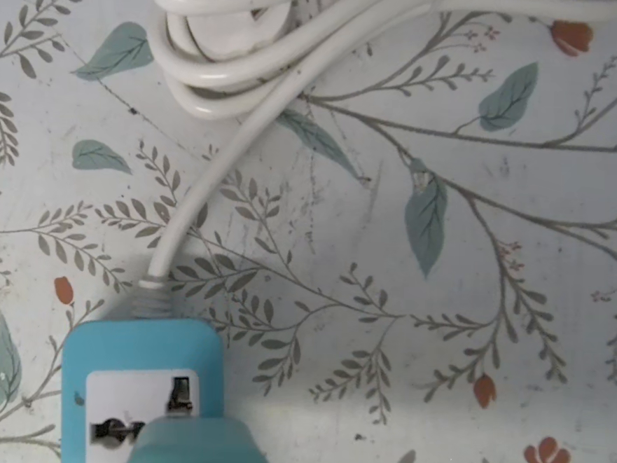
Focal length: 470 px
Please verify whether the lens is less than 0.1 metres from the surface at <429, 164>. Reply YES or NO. NO.
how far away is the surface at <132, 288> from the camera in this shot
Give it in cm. About 16.2 centimetres.
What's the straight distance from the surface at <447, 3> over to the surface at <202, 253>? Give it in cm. About 11.9 centimetres.
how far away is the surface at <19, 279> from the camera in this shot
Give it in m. About 0.153 metres.
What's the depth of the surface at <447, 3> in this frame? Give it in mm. About 186 millimetres.
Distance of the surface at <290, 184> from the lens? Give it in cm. About 18.1 centimetres.
